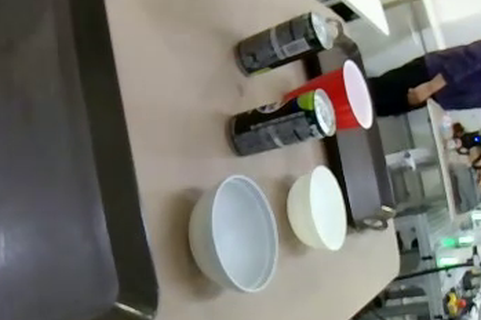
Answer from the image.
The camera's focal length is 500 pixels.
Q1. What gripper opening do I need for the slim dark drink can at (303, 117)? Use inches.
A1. 1.7 in.

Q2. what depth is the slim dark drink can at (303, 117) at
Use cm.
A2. 51.3 cm.

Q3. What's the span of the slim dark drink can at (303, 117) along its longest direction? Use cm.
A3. 12.1 cm.

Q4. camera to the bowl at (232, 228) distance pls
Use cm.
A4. 51.7 cm.

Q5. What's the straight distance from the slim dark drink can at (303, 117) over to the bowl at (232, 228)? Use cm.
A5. 13.7 cm.

